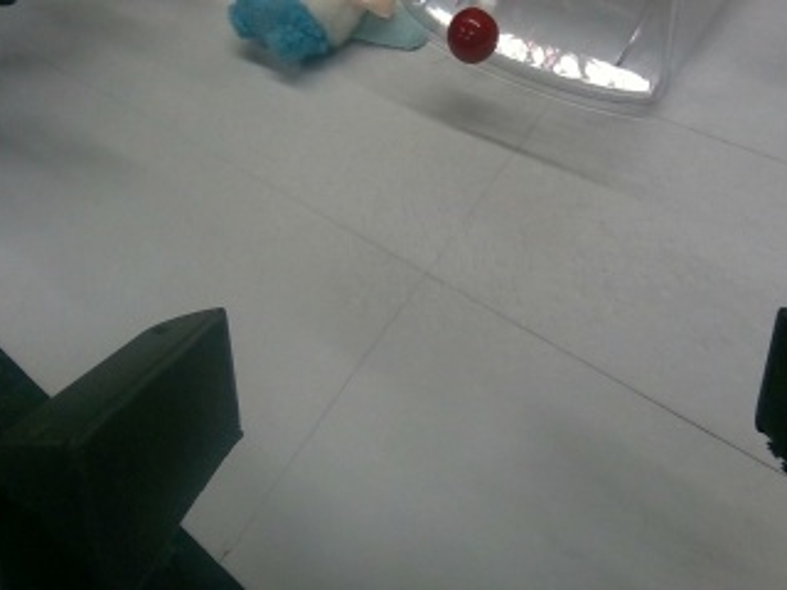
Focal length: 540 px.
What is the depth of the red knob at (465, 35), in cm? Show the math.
Actual span: about 1.7 cm
Endpoints: (446, 35), (498, 35)
Apparent span = 498 - 446 = 52 px
Distance = focal length * actual span / apparent span = 540 * 1.7 / 52 = 17.7 cm
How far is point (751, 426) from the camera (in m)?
0.146
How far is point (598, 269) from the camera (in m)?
0.173
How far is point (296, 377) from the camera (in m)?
0.178
